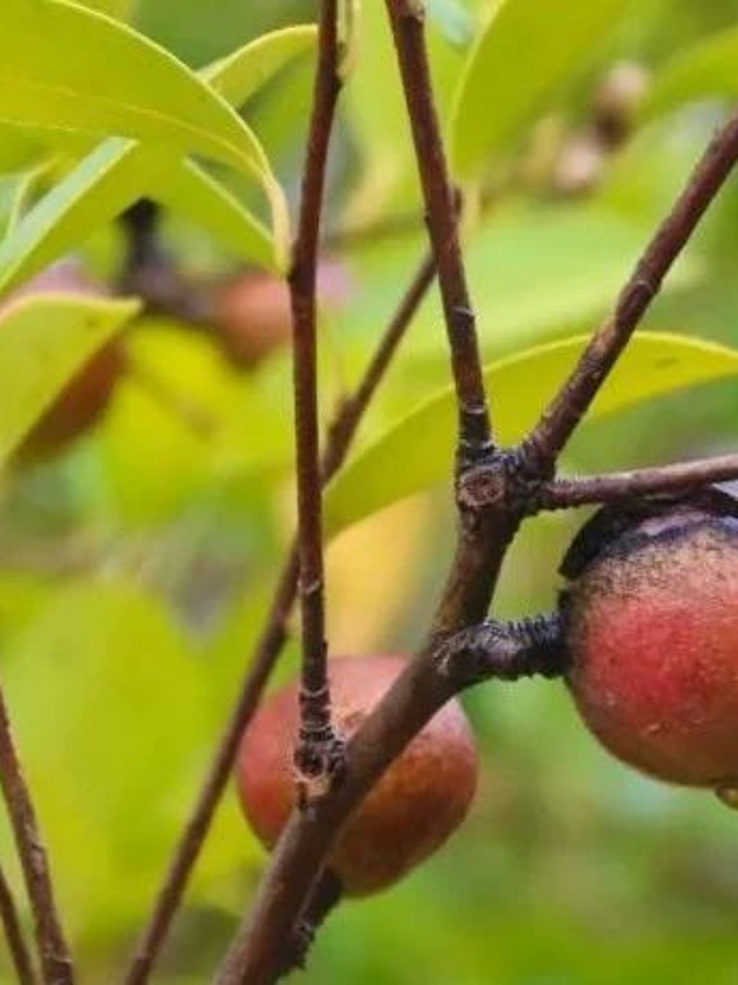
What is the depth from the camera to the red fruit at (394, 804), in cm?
75.5
